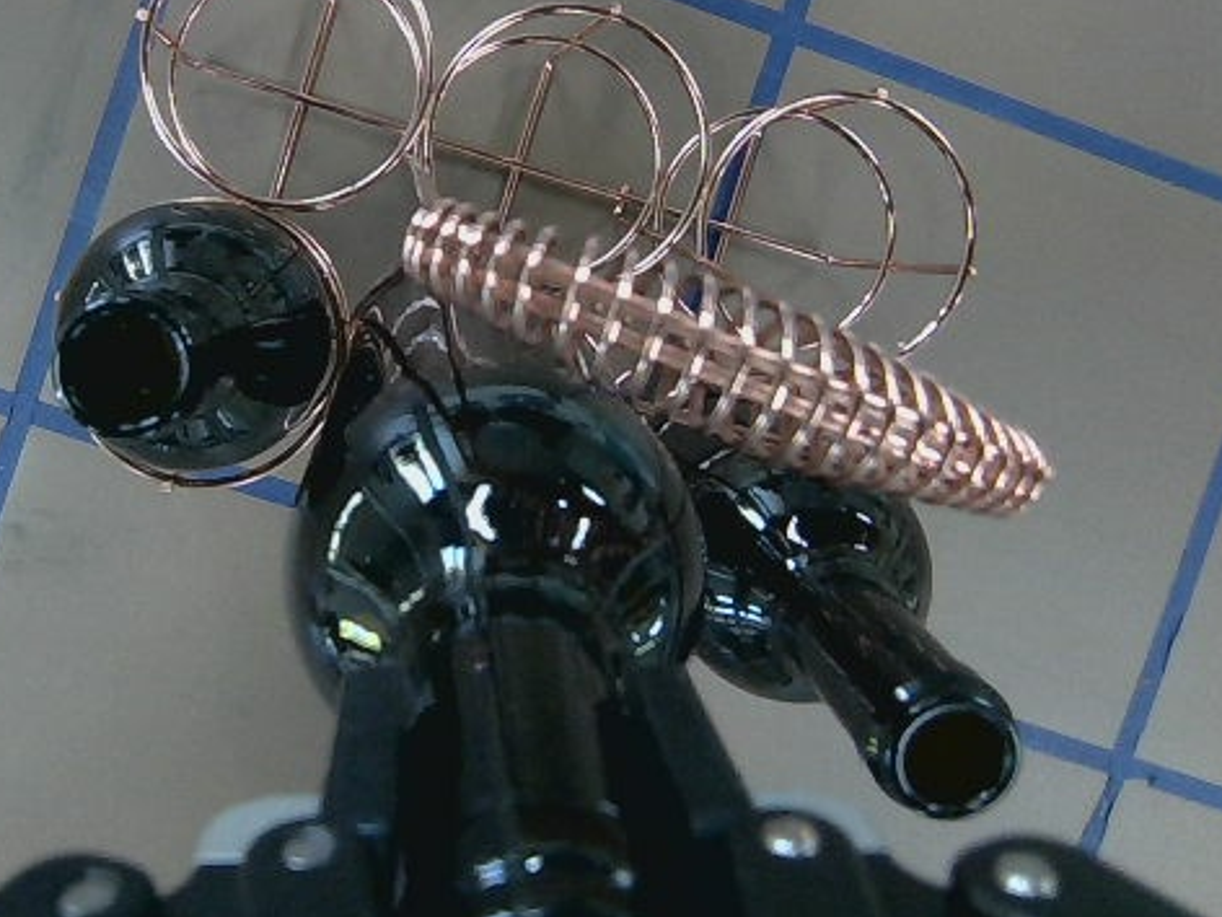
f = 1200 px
Suppose the held bottle at x=500, y=511 gets carried past the coiled handle to its far side. Would it go right or left across the image?
right
If a wiper moved leftward across the whole photo, which would it pass later, the held bottle at x=500, y=511 or the coiled handle?
the held bottle
